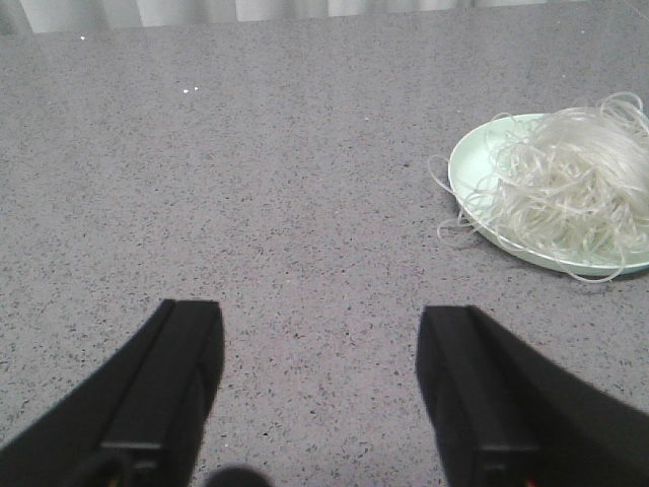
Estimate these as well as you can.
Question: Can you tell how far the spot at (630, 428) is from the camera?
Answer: ~6.8 centimeters

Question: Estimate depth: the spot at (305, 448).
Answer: ~27.4 centimeters

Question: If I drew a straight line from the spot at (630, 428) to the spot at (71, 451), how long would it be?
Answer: ~7.6 centimeters

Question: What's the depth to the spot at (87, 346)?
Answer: ~32.6 centimeters

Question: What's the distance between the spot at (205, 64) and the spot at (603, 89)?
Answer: ~44.8 centimeters

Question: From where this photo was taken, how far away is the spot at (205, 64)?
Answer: ~60.9 centimeters

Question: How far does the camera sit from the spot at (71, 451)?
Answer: ~6.8 centimeters

